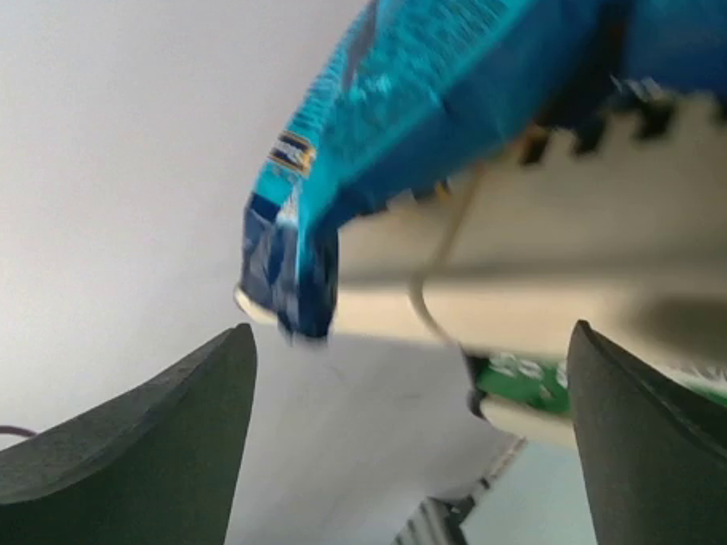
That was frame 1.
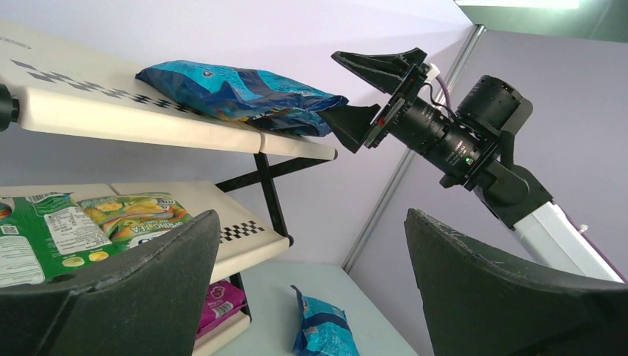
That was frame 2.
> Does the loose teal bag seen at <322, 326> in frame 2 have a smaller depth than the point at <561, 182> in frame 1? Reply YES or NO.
NO
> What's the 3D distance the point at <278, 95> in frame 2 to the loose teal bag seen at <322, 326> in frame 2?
approximately 58.1 cm
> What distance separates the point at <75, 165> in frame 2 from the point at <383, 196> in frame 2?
approximately 88.3 cm
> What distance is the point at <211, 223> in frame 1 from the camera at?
approximately 70.6 cm
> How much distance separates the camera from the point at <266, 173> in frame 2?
approximately 65.5 cm
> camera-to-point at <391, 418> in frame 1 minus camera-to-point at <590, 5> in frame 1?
approximately 68.2 cm
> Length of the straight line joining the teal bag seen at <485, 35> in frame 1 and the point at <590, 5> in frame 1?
approximately 2.8 cm
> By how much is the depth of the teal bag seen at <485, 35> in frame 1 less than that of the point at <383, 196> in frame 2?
96.0 cm
